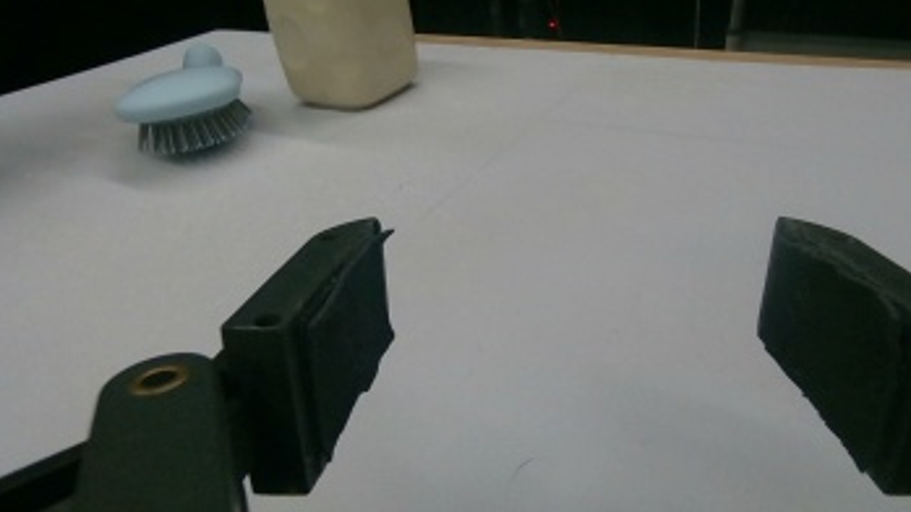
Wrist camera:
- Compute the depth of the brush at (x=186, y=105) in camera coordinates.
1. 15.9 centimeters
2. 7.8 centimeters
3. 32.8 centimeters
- 3
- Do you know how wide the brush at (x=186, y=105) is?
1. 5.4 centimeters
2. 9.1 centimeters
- 1
